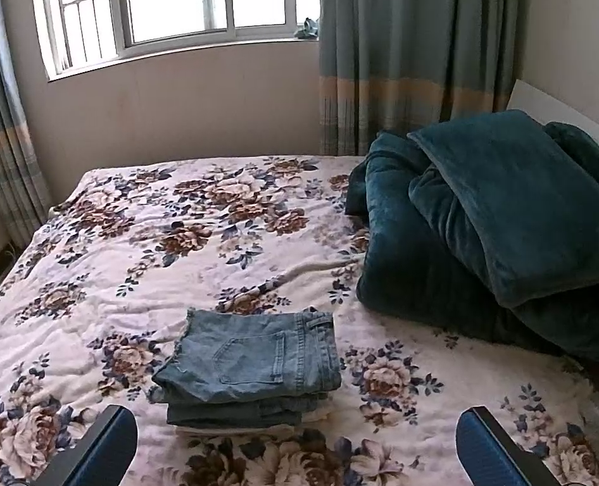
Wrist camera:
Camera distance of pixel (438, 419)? 0.70 meters
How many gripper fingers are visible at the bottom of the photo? Two
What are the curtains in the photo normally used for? They are used to cover a window to block light and give privacy.
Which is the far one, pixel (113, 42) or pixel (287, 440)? pixel (113, 42)
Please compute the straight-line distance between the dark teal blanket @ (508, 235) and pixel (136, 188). 1.40 meters
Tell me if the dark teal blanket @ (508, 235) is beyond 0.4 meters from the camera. yes
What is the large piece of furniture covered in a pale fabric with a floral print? It is a bed.
